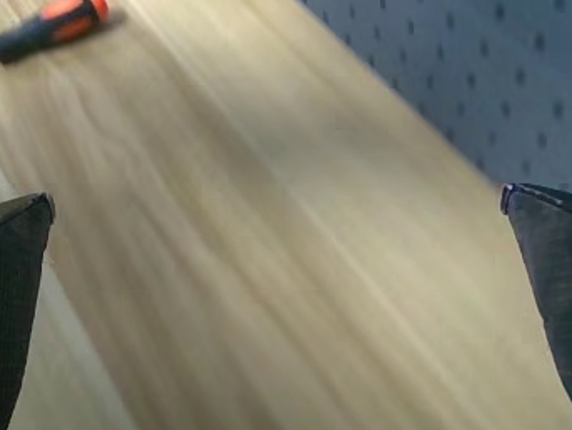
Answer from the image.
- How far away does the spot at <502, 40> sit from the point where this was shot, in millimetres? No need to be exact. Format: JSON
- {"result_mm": 331}
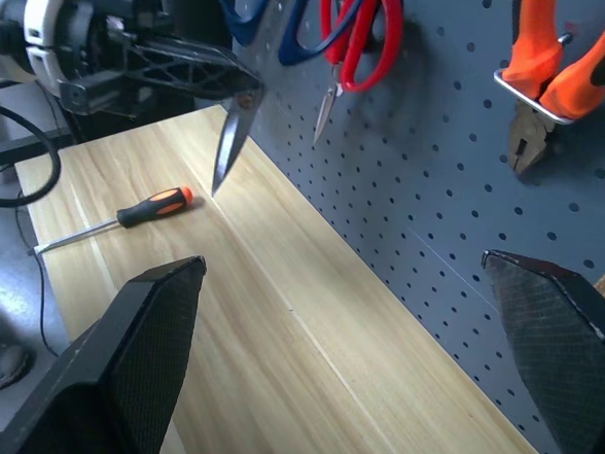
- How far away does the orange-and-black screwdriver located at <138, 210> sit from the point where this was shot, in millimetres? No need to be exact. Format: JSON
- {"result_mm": 464}
